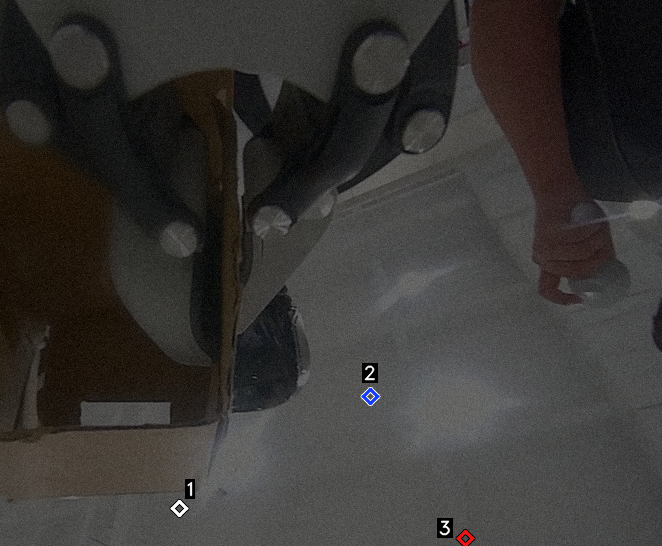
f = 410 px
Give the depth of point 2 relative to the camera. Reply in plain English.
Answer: 13.4 ft, roughly.
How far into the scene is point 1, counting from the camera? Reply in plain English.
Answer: 11.3 ft.
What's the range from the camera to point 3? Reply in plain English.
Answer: I'd say 10.9 ft.
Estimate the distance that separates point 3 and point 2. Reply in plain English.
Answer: Approximately 4.8 ft.
